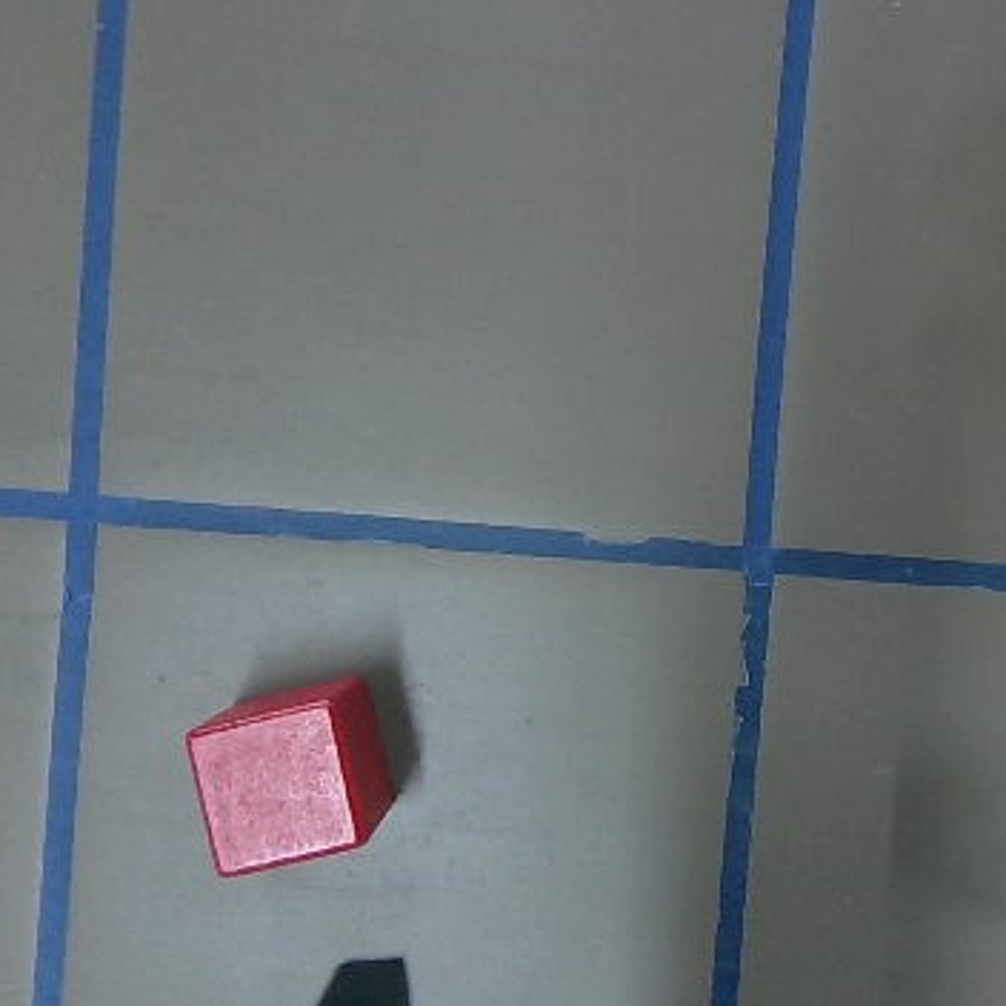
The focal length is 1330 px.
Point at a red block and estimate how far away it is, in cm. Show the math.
Location: (290, 770)
Opposite edges: (202, 797), (385, 754)
Size in the image = √((385 − 202)² + (797 − 754)²) = 188 px
Real size ≈ 6.3 cm
Depth = focal length × real size / size in the image = 1330 × 6.3 / 188 = 44.6 cm
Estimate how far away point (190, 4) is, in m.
0.468
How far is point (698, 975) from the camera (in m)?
0.488
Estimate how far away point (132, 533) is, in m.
0.473
